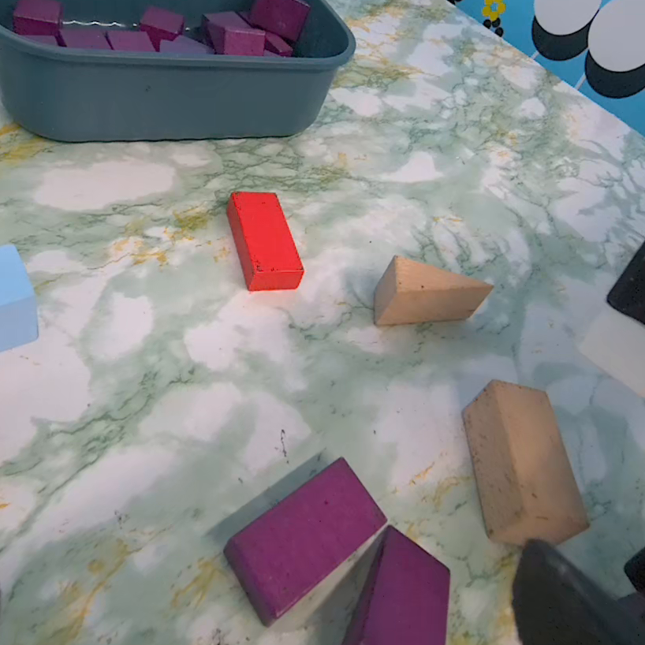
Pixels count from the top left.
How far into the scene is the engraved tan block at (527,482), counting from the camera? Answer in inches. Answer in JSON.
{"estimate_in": 8.7}
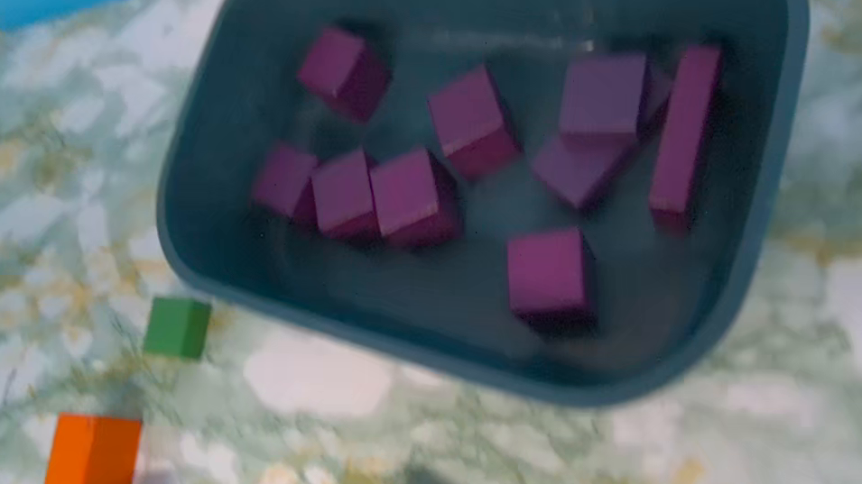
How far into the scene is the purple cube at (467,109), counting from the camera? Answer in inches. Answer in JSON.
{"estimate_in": 10.1}
